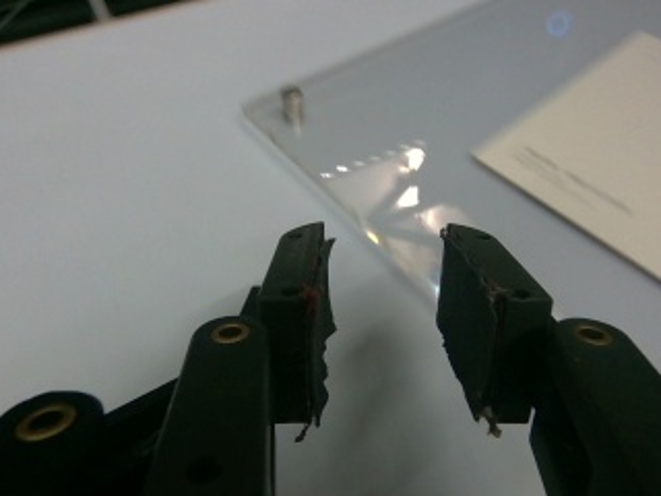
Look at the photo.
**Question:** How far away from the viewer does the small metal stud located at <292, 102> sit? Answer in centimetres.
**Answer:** 19.3

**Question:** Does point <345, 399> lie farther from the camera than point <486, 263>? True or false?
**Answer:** True

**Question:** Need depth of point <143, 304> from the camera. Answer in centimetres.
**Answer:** 13.6

